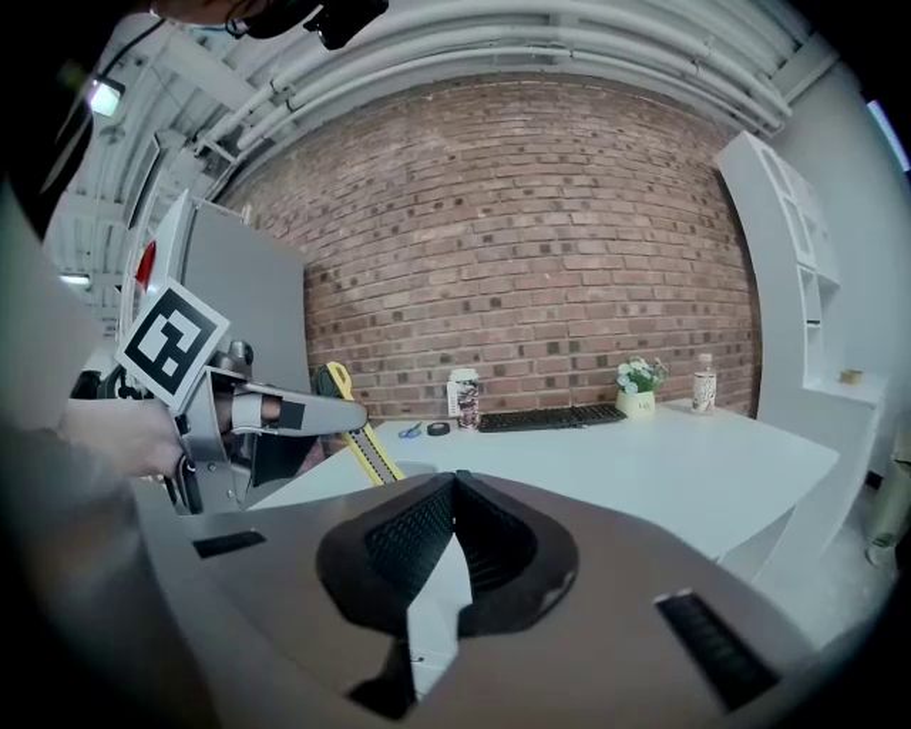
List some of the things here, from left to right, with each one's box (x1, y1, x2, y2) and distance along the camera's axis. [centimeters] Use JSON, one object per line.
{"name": "patterned bottle", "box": [447, 369, 478, 430], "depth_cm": 61.2}
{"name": "black keyboard", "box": [478, 404, 626, 433], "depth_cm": 57.6}
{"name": "white flower pot", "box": [616, 390, 656, 419], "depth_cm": 51.6}

